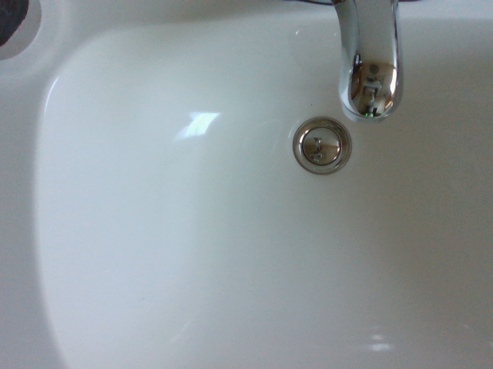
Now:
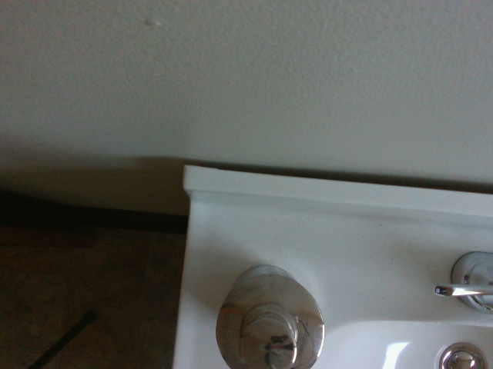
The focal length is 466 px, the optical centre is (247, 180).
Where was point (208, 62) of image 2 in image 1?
out of view
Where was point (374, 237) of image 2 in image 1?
out of view
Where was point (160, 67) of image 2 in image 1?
out of view
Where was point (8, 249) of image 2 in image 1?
out of view
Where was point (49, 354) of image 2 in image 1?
out of view
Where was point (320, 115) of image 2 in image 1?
out of view
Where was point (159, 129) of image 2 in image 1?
out of view
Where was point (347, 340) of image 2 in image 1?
[105, 55]
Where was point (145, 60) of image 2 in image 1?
out of view
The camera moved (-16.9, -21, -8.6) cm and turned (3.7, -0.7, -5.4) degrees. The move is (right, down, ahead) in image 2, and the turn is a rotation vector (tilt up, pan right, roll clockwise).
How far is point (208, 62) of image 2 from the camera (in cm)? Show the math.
Match in image 1: out of view, so can't triangulate
Estimated depth: about 19.2 cm
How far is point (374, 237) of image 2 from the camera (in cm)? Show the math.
Match in image 1: out of view, so can't triangulate
Estimated depth: about 40.5 cm
